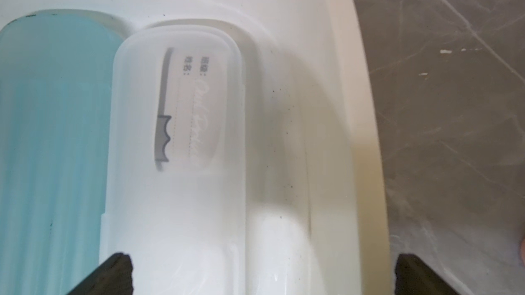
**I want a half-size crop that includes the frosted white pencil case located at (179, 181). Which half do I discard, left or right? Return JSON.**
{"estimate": "right"}

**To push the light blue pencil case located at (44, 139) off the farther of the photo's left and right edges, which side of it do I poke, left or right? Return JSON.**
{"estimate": "left"}

